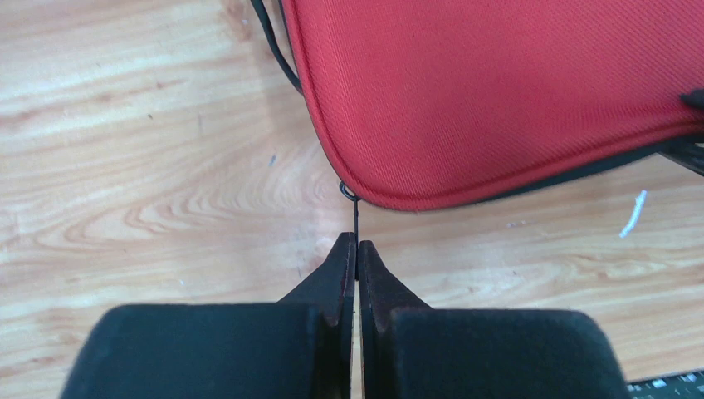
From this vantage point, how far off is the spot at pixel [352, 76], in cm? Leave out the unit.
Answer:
14
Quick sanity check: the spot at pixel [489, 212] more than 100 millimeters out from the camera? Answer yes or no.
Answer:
Yes
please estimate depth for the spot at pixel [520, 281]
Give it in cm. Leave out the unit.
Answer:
24
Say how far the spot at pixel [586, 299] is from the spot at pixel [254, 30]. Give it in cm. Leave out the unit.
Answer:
28
